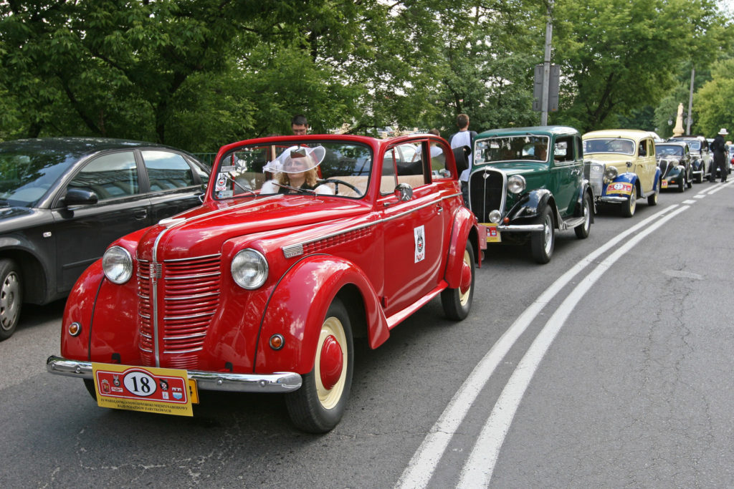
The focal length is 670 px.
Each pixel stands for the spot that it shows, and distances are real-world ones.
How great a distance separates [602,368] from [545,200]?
4.74 meters

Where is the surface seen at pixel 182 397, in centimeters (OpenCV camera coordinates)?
(-93, 77, 334)

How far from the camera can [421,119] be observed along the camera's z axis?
20.6 meters

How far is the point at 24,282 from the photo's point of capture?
235 inches

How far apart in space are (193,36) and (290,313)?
7881 mm

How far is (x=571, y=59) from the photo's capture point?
110 feet

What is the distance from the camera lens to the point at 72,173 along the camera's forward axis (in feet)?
21.0

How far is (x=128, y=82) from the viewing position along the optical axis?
32.7 feet

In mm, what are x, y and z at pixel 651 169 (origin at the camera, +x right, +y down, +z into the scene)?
(6930, -1831, 16188)

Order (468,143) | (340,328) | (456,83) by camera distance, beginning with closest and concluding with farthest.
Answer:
(340,328), (468,143), (456,83)

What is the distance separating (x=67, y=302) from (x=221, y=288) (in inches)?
41.6

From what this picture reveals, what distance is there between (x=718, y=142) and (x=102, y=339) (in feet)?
85.7

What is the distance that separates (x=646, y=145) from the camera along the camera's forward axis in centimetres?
1543

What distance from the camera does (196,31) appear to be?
1009 centimetres

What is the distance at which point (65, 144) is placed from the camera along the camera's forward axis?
22.6ft

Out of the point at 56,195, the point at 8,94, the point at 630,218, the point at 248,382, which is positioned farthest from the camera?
the point at 630,218

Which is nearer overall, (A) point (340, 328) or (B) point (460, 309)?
(A) point (340, 328)

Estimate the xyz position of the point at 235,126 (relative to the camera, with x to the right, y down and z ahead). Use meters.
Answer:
(-2.54, -2.28, 12.83)

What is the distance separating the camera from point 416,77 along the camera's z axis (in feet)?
65.0

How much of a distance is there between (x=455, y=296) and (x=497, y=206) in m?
3.59

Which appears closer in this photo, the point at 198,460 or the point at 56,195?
the point at 198,460

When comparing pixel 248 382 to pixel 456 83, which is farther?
pixel 456 83

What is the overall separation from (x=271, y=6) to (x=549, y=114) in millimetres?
28674
